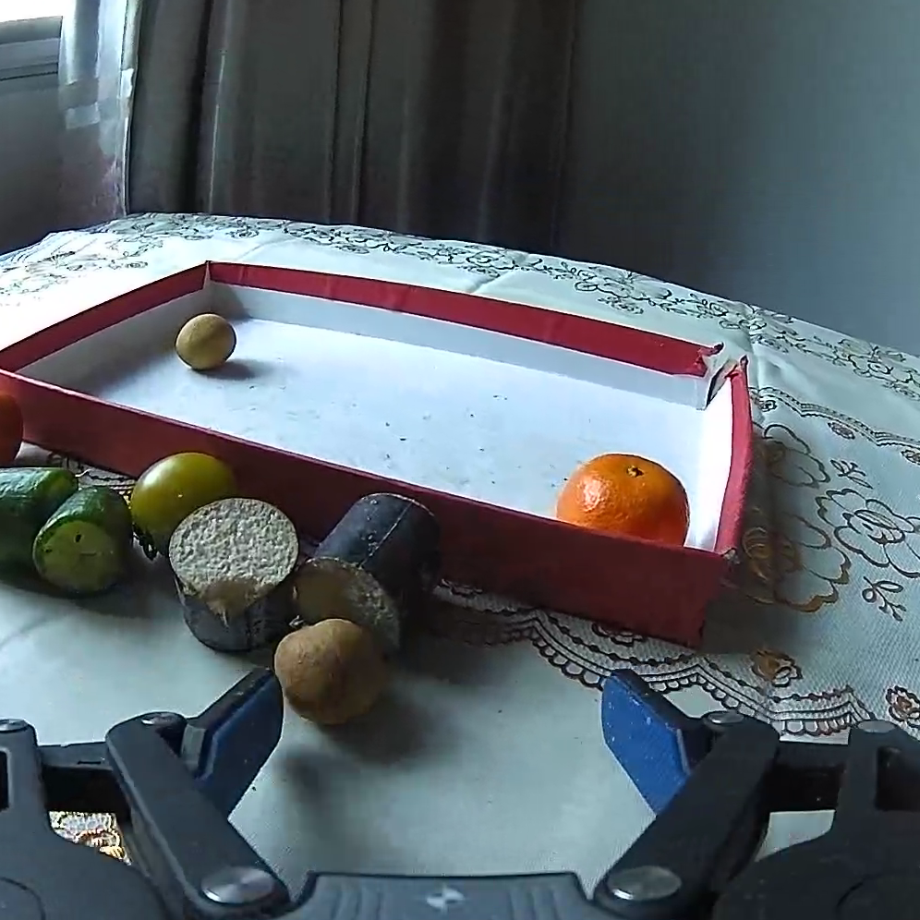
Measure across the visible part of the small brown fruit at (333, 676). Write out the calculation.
True size ≈ 2.5 cm
Edge pixels: (313, 624), (350, 719)
Size in the image = √((350 − 313)² + (719 − 624)²) = 102 px
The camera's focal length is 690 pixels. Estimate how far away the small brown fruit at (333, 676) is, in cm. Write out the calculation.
Distance from the camera = focal length × true size / size in the image = 690 × 2.5 / 102 = 16.9 cm
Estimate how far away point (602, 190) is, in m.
1.19
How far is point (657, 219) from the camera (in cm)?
113.3
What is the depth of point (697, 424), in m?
0.33
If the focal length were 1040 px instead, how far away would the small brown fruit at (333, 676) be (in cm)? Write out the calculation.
Distance from the camera = focal length × true size / size in the image = 1040 × 2.5 / 102 = 25.5 cm
